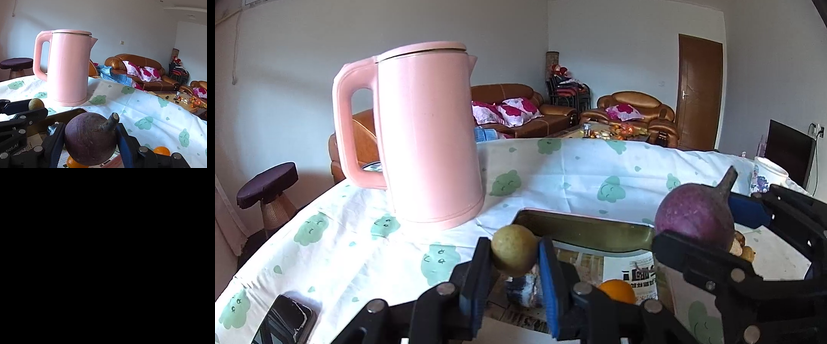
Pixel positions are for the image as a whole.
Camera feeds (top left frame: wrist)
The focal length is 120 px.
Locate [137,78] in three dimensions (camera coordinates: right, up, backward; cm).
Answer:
(66.3, 11.5, -224.7)

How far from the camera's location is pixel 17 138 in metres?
0.078

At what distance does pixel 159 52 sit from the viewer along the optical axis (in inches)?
141.90

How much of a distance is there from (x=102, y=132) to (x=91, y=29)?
2.639 metres

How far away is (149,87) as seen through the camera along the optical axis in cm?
234.2

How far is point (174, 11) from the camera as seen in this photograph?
3056mm

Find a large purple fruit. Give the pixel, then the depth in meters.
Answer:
(90, 140), 0.085 meters

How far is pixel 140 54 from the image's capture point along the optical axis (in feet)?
10.641

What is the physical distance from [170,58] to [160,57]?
0.724 metres

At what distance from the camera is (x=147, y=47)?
3.292 meters

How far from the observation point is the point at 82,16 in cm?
221.4

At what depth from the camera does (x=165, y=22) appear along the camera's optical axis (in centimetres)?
337.6

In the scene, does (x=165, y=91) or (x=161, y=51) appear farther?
(x=161, y=51)

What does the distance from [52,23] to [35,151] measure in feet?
8.108

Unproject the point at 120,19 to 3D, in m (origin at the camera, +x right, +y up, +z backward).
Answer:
(0.462, 1.584, -2.641)

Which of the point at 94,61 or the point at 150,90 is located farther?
the point at 94,61

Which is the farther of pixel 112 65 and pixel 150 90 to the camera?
pixel 112 65

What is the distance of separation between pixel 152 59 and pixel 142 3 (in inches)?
68.85
